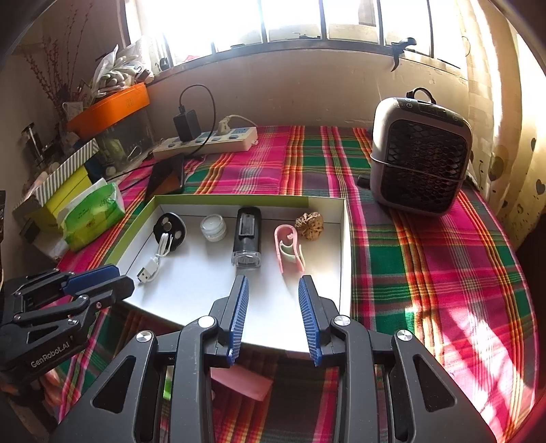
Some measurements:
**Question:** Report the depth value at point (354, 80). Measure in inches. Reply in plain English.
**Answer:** Point (354, 80) is at a depth of 14.7 in.

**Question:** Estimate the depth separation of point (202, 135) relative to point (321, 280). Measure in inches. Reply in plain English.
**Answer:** The additional distance from the camera to point (202, 135), beyond point (321, 280), is 10.1 in.

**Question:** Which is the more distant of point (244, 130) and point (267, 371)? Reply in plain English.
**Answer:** Of point (244, 130) and point (267, 371), the one sitting further away is point (244, 130).

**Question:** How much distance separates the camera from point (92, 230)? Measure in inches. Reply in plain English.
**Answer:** From where the picture was taken, point (92, 230) is about 10.1 in away.

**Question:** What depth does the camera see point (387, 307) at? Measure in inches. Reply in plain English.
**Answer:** In this image, the depth of point (387, 307) is roughly 6.0 in.

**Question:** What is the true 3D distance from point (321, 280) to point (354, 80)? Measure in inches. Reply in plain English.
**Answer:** Going straight from point (321, 280) to point (354, 80) covers 18.2 in.

